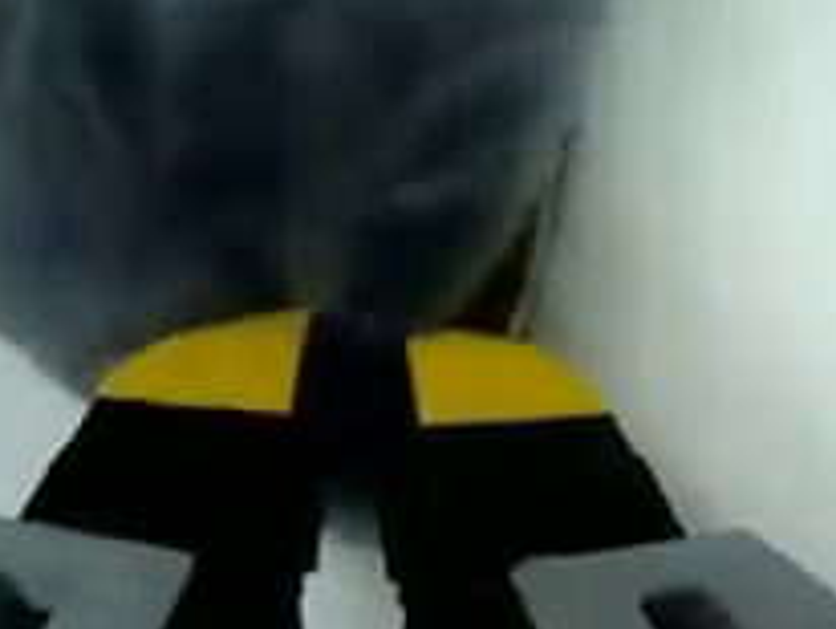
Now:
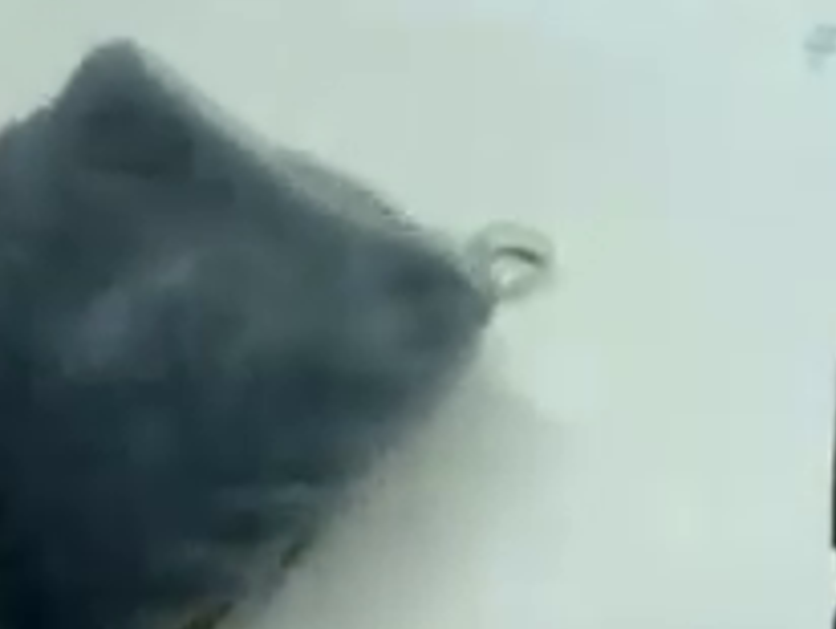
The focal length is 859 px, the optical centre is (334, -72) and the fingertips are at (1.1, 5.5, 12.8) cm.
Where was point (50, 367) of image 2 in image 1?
[157, 34]
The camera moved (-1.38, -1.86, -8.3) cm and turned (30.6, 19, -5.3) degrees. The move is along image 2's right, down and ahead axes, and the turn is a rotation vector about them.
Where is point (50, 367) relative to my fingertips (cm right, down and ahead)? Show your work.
Same point in image 1: (157, 34)
Lens distortion: noticeable, but triangulation still works here
With the camera's turn undone = (157, 34) rotated by (-30.6, -19, 5.3) degrees = (-326, 622)
Disparity in x = -326 − 50 = -376 px
Pixels from centre = -326 − 334 = -660 px
Depth = (focal length × move right − pixels from centre × move ahead) / disparity = (859 × (-1.38) − (-660) × (-8.3)) / (-376) = (-1185.42 − 5478) / (-376) = -6663.42 / (-376) = 17.7 cm
Right of the camera ≈ -6.7 cm
Down from the camera ≈ 10.4 cm
Offset = (right, down, depth) − fingertips = (-6.7, 10.4, 17.7) − (1.1, 5.5, 12.8) = (-7.8, 4.9, 4.9) cm
Would closing now pinch that exact spot? no
